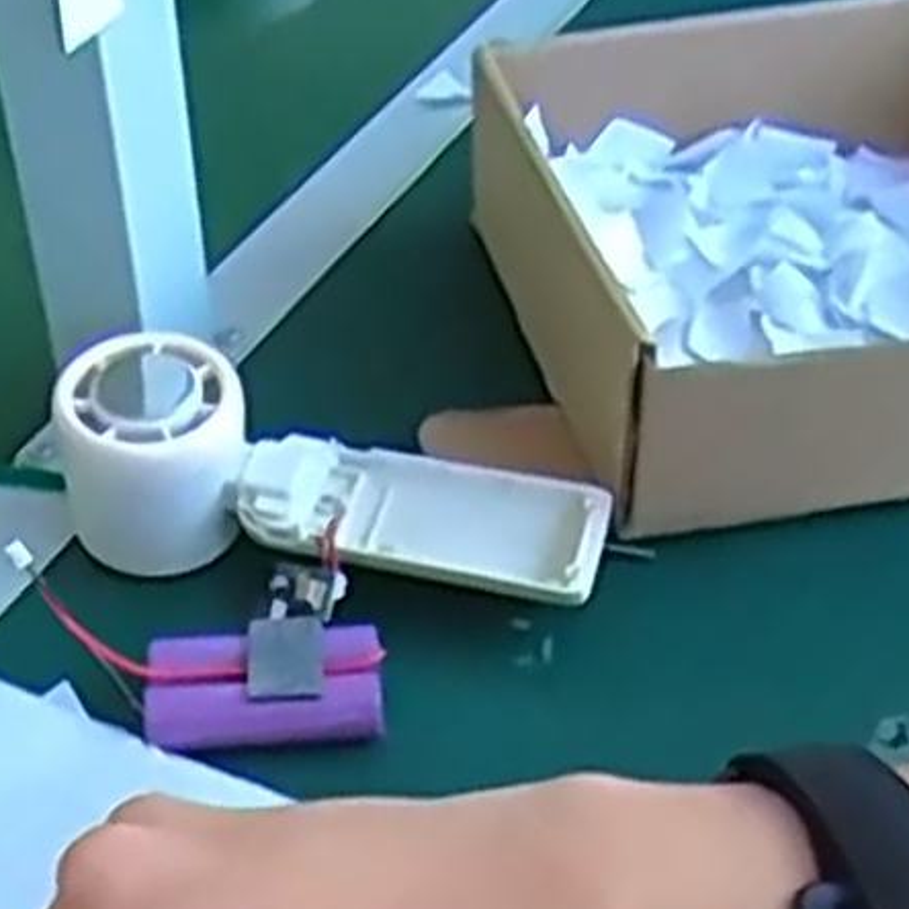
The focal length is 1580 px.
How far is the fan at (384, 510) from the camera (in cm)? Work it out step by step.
Edge pixels: (59, 457), (607, 492)
Actual size ≈ 16.5 cm
Apparent size = √((607 - 59)² + (492 - 457)²) = 549 px
Depth = focal length × actual size / apparent size = 1580 × 16.5 / 549 = 47.5 cm
